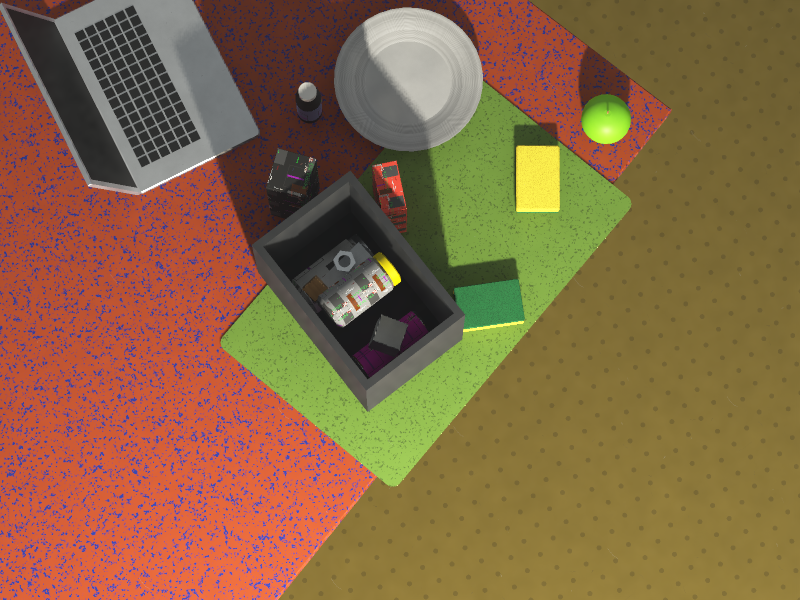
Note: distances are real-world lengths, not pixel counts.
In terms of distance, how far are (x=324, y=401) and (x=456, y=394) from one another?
0.722ft

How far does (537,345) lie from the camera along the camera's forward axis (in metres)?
5.657

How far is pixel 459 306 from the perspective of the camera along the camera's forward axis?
4755 mm

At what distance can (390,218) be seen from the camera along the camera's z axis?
15.366 ft

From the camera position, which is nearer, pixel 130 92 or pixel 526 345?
pixel 130 92

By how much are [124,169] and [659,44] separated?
1.425m

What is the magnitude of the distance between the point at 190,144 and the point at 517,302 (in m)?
0.616

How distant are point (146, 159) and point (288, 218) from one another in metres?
0.358

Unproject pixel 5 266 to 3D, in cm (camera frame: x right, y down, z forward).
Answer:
(-66.3, -5.6, 480.0)

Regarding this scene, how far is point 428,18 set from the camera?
4.860 metres

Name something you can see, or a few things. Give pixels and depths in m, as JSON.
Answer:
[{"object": "bottle", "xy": [308, 103], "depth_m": 4.743}, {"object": "block", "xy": [388, 335], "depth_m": 4.663}]

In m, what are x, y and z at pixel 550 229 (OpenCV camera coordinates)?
(0.254, -0.119, 4.810)

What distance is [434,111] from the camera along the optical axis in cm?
484.5

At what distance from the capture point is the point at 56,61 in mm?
4766

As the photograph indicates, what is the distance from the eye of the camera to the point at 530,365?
5.649 m

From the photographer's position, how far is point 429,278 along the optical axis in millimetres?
4569

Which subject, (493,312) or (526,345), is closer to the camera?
(493,312)
